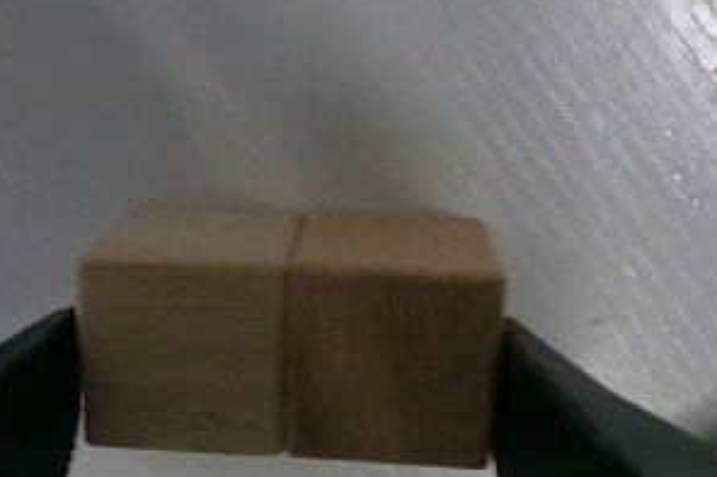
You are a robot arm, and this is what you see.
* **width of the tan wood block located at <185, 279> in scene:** 3 cm
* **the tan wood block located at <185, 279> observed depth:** 13 cm
